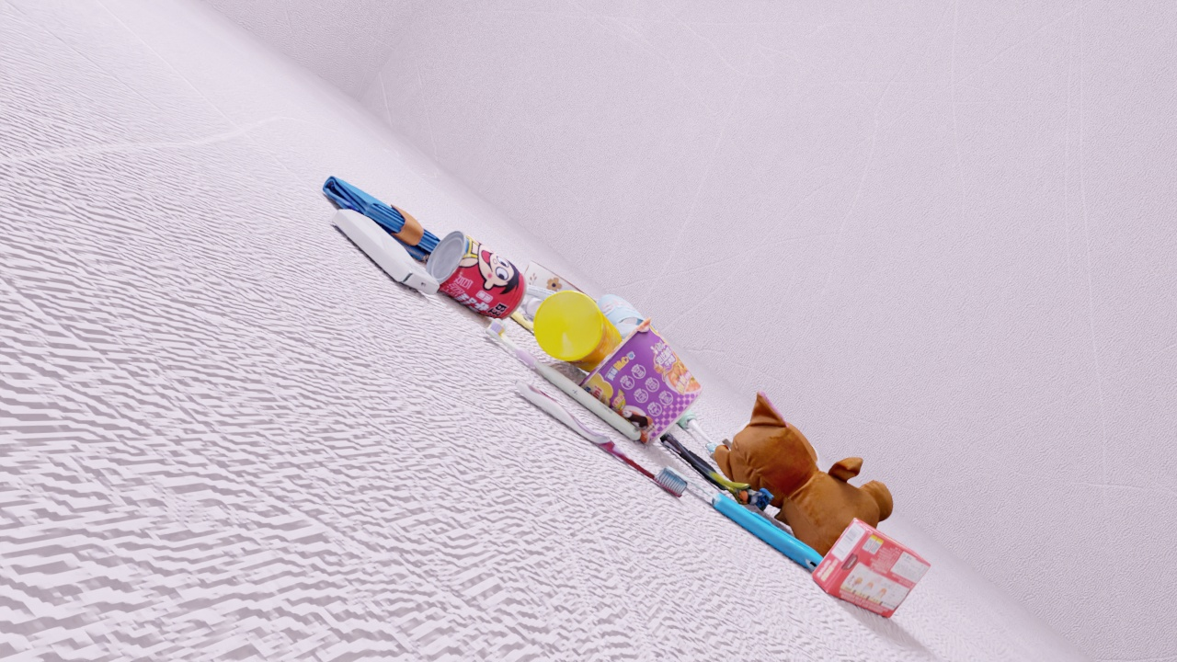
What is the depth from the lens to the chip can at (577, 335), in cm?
94.4
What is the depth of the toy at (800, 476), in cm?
96.4
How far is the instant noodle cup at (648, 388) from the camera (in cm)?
88.9
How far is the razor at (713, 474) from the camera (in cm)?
93.7
